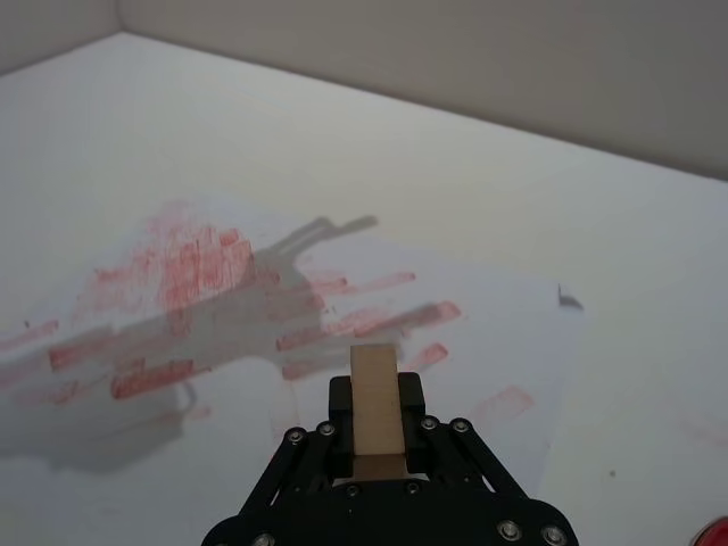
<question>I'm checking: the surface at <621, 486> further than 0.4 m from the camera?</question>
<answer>No</answer>
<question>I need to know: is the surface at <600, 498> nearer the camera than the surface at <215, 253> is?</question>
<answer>Yes</answer>
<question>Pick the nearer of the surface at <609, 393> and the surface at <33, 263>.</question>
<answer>The surface at <609, 393></answer>
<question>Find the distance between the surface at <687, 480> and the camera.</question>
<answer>Around 0.177 m</answer>
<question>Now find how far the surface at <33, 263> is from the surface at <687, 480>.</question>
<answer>Around 0.386 m</answer>
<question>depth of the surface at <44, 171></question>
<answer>Around 0.365 m</answer>
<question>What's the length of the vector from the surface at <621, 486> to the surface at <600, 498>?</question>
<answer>Around 0.011 m</answer>
